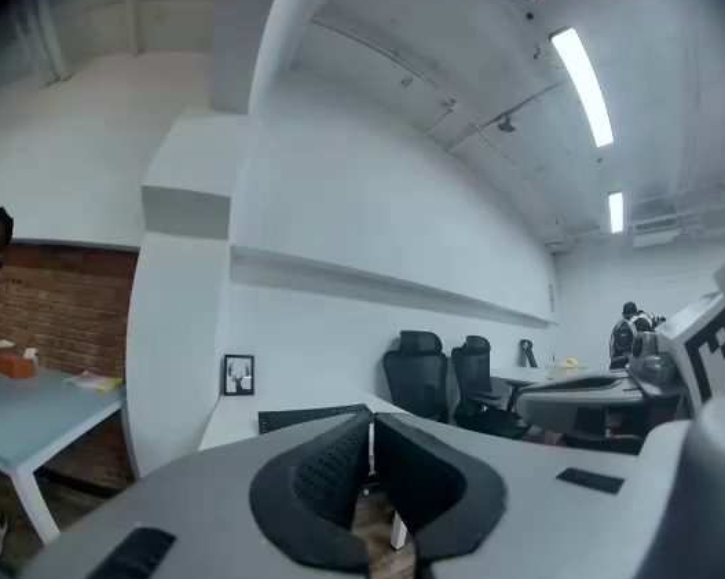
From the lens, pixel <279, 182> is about 1.04 m away.
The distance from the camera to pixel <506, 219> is 2.46 m.
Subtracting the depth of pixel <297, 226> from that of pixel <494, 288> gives 0.89 m.
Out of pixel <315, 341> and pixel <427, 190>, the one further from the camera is pixel <427, 190>.
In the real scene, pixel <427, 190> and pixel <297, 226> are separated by 1.16 m, point to point.
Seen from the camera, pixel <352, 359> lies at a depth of 1.23 m.
